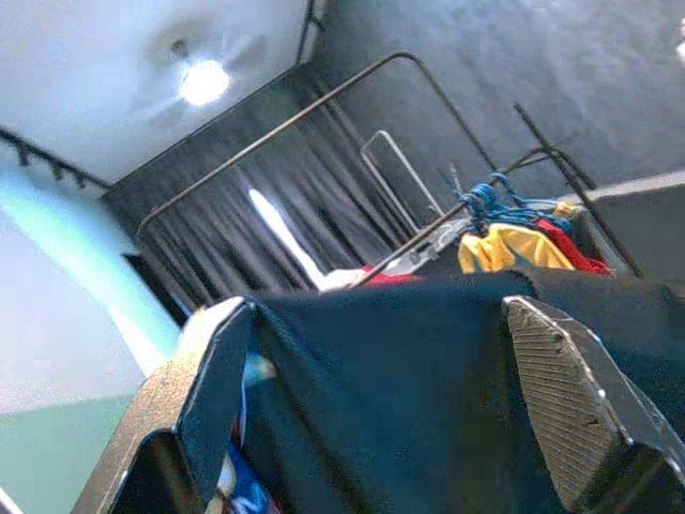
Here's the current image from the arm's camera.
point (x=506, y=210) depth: 105 centimeters
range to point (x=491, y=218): 105 centimeters
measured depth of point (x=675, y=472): 6 centimeters
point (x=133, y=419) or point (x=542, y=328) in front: point (x=133, y=419)
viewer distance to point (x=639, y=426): 6 centimeters
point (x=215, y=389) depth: 8 centimeters
